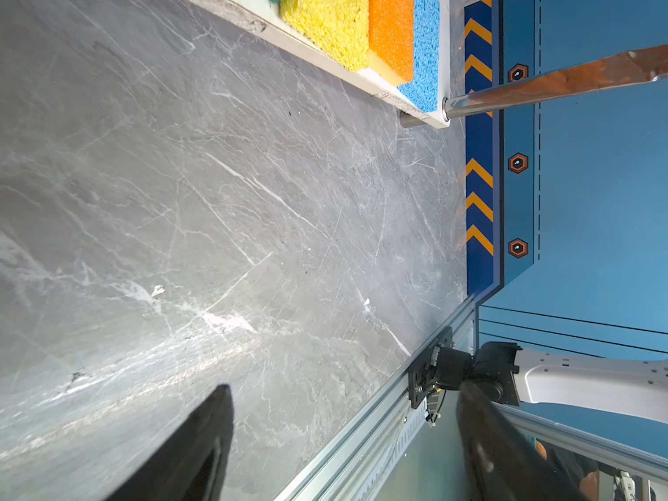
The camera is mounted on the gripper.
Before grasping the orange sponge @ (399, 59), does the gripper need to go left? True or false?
False.
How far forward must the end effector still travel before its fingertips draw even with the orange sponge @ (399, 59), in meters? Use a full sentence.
The along-axis distance from the fingertips to the orange sponge @ (399, 59) works out to 0.234 m.
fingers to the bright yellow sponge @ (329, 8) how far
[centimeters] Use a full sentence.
Distance from the claw tips to the bright yellow sponge @ (329, 8) is estimated at 20.6 cm.
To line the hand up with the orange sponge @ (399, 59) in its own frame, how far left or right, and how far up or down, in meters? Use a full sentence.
The sideways and vertical offset from the gripper's axis to the orange sponge @ (399, 59) is 0.050 m right and 0.098 m up.
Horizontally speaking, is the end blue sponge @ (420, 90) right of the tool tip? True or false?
True.
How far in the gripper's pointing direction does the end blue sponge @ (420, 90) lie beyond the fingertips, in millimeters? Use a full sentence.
Looking down the gripper's axis, the fingertips are behind the end blue sponge @ (420, 90) by 273 mm.
